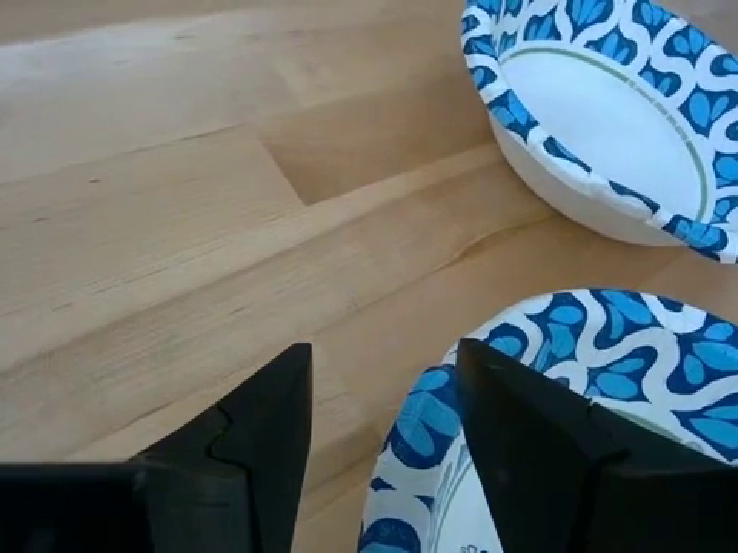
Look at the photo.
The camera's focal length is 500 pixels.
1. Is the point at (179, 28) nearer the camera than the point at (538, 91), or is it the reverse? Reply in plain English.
The point at (179, 28) is in front.
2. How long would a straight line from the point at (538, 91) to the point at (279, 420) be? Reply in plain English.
About 25 centimeters, straight-line.
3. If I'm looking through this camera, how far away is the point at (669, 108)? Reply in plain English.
Its depth is about 28 centimeters.
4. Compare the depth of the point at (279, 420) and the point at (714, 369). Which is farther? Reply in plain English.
Probably the point at (714, 369).
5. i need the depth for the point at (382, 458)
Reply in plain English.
Maybe 11 centimeters.
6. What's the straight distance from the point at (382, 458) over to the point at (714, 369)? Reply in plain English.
About 11 centimeters.
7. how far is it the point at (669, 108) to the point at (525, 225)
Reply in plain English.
approx 14 centimeters
